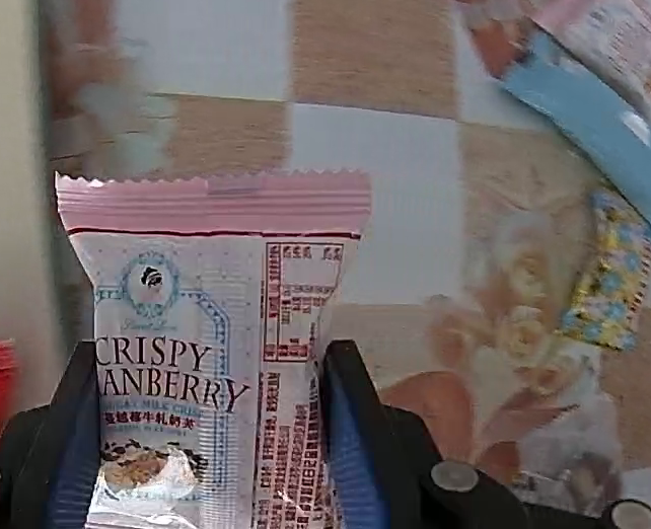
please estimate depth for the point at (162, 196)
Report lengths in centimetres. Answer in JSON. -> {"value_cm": 10.1}
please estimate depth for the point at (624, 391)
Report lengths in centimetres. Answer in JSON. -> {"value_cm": 23.2}
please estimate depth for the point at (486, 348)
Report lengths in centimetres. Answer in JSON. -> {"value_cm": 21.9}
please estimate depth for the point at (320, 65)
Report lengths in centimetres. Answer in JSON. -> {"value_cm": 21.4}
